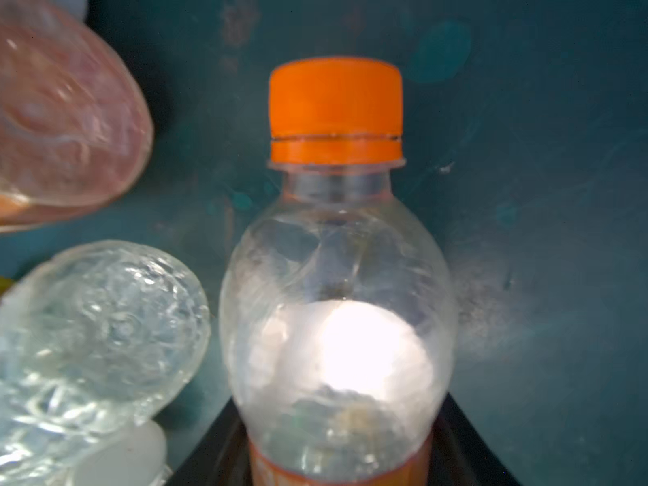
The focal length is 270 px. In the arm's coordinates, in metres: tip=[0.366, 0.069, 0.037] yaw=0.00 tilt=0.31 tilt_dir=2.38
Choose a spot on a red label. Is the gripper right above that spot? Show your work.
Red label: pixel (261, 464)
Where the gripper would land: (340, 331)
Error right in the picture ≈ -0.007 m
Error up in the picture ≈ 0.006 m (measured in the arm's xy plane; from this camera angle, the point appears below the landing spot)
Picture right, in the arm's axes = (cos(yaw), sin(yaw)) = (cos(0.00), sin(0.00)) = (1.000, 0.000)
Picture up, in the arm's axes = (-sin(yaw), cos(yaw)) = (0.000, 1.000)
Move = error right × picture right + error up × picture up = -0.007 × (1.000, 0.000) + 0.006 × (0.000, 1.000) = (-0.007, 0.006) m
Goal = tip + move = (0.366, 0.069) + (-0.007, 0.006) = (0.359, 0.075) m
Length of the move = √((-0.007)² + 0.006²) = 0.009 m
Lined up (within 0.02 m)? 0.009 < 0.02, so yes
